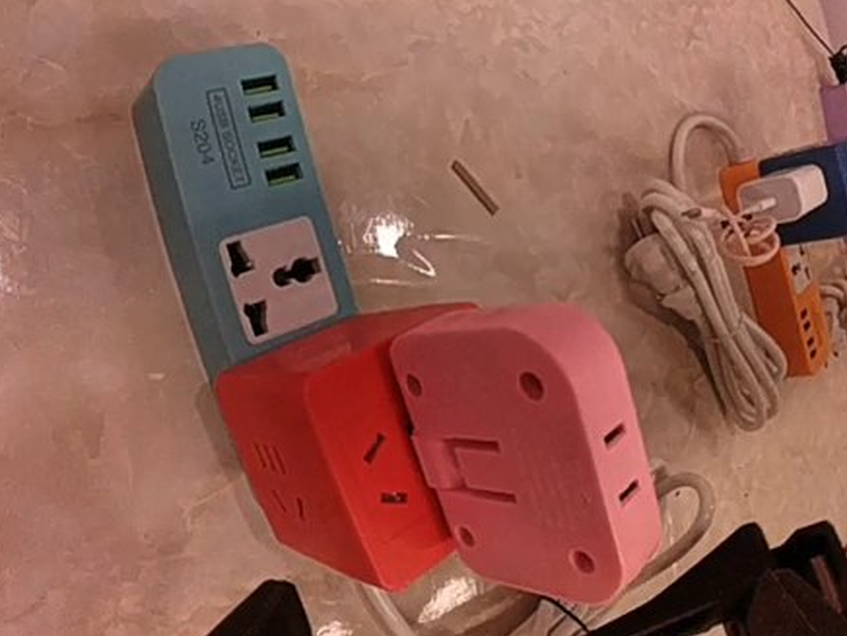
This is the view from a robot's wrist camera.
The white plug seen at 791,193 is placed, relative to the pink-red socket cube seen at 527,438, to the right in this shot.
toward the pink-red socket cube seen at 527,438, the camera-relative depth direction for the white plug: closer
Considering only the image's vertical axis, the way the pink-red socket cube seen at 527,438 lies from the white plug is down.
